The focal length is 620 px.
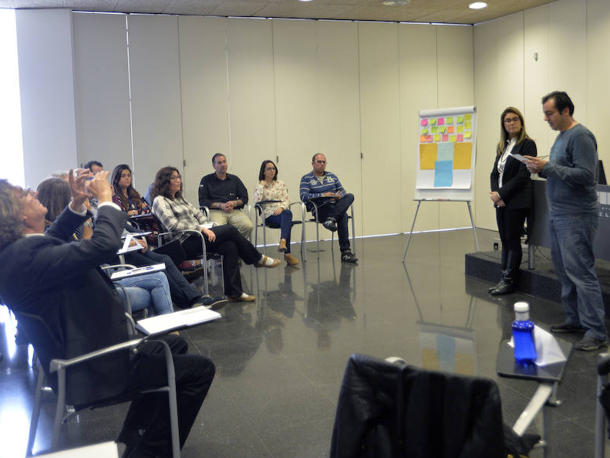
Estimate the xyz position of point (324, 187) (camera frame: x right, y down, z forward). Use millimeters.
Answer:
(235, -508, 7616)

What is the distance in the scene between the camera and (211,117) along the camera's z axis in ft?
27.8

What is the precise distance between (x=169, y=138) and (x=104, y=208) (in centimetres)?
597

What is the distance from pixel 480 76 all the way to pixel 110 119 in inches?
217

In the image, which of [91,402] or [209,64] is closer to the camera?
[91,402]

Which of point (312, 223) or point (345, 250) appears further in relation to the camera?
point (312, 223)

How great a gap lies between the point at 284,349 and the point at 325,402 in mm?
952

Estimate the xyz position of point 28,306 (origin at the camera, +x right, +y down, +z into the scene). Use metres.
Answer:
(-1.02, 0.29, 2.30)

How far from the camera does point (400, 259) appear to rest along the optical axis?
733 centimetres

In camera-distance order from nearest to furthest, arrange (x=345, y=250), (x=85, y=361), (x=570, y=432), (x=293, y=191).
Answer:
1. (x=85, y=361)
2. (x=570, y=432)
3. (x=345, y=250)
4. (x=293, y=191)

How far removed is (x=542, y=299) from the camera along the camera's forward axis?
5260 millimetres

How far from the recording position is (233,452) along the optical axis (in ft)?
9.12

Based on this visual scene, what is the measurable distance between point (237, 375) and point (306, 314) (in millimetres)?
1382

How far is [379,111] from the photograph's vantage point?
926cm

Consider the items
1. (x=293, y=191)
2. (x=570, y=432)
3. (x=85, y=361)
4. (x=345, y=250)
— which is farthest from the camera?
(x=293, y=191)

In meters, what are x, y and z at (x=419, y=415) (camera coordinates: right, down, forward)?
(0.28, 0.46, 1.54)

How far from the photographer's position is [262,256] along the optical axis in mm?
5696

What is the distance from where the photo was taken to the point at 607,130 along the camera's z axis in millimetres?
7437

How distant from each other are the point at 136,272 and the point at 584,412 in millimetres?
2348

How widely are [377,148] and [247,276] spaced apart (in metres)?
3.54

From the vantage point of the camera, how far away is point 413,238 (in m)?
9.02

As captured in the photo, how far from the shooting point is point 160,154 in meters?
8.25

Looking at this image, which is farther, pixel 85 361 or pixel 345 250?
pixel 345 250
